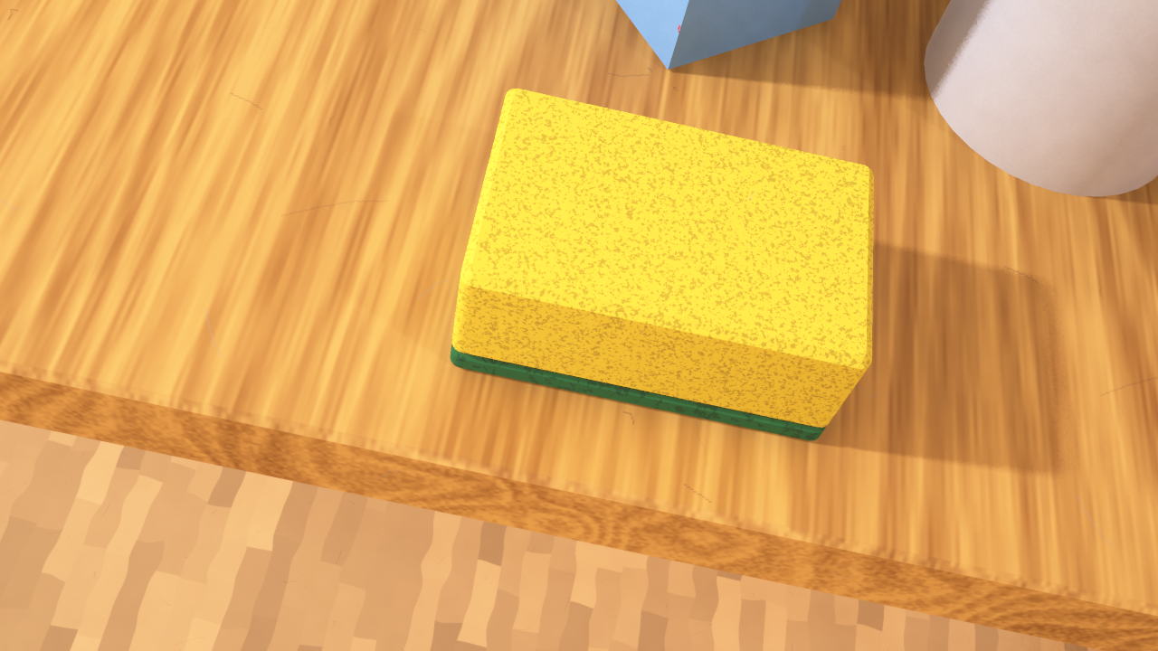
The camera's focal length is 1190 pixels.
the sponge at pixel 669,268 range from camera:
10.4 in.
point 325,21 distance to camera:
13.3 in.
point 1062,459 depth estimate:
11.7 in.
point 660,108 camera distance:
13.4 in.
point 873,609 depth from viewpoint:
36.3 in.
